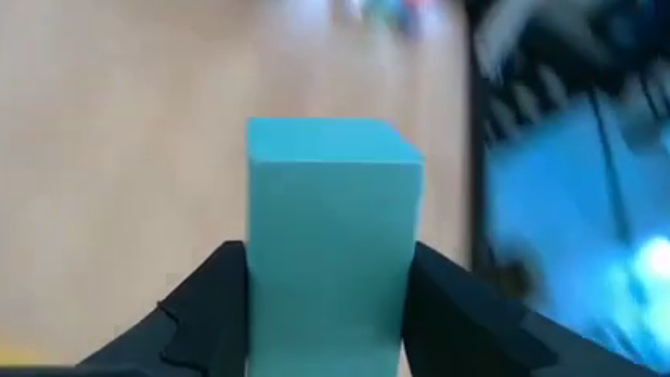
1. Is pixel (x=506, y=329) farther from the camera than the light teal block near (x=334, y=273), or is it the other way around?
the light teal block near (x=334, y=273)
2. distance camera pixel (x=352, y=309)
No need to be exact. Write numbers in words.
ninety-seven millimetres
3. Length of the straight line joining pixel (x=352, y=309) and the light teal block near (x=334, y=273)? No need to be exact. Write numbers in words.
eight millimetres
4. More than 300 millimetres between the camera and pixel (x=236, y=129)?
yep
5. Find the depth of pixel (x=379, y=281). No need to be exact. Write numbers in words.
ninety-six millimetres
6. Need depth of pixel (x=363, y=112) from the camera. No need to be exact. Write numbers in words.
five hundred forty-seven millimetres
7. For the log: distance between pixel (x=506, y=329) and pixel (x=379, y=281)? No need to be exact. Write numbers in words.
twenty-eight millimetres
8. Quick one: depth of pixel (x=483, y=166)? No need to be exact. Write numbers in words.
six hundred eight millimetres
